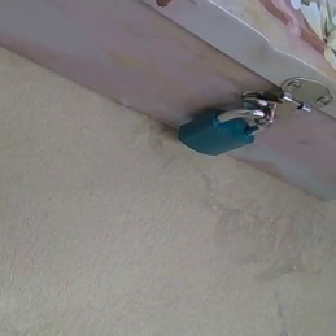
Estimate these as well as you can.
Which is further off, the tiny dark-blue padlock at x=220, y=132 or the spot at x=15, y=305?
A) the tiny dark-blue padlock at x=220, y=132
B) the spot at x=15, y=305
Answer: A
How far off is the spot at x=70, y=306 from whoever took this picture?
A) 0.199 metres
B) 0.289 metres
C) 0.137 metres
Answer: A
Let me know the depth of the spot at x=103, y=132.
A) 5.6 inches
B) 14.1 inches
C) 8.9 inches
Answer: C
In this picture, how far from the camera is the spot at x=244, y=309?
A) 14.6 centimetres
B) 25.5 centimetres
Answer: B
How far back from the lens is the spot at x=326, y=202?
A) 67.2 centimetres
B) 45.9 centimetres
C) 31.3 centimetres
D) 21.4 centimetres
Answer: C
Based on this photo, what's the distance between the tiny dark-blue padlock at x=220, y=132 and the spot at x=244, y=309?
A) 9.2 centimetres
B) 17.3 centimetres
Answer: A
